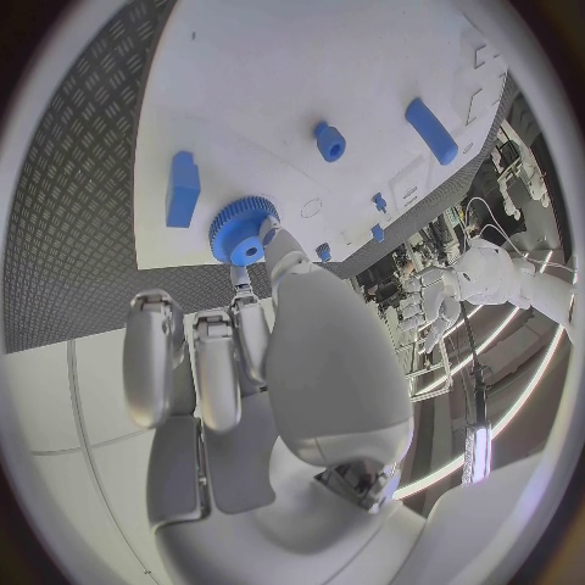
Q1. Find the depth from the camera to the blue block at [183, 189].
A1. 5.4 centimetres

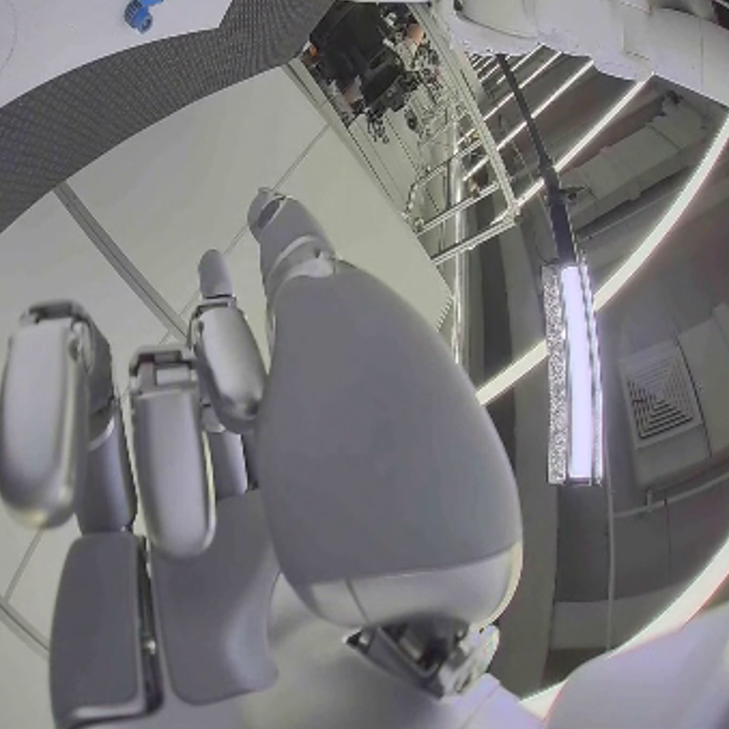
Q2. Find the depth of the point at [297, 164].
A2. 110.7 centimetres

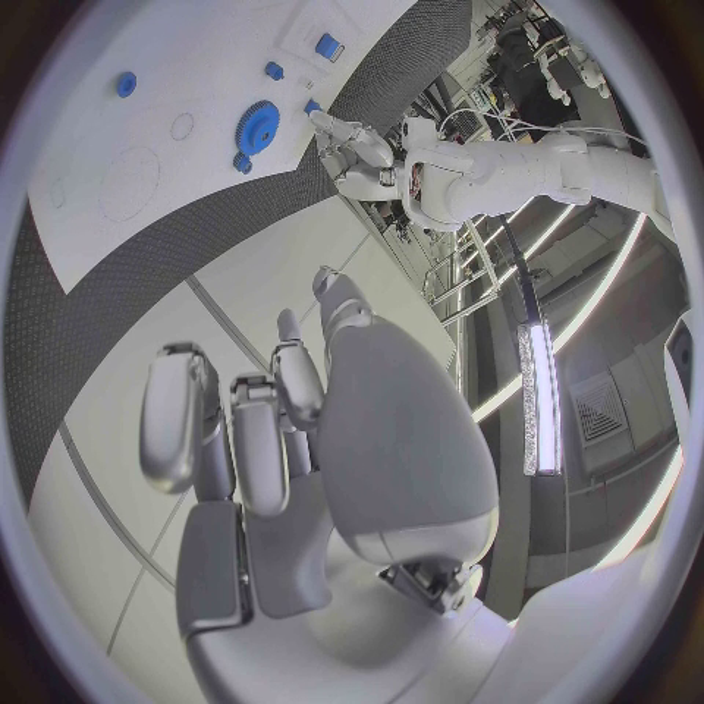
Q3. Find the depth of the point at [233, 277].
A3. 78.5 centimetres

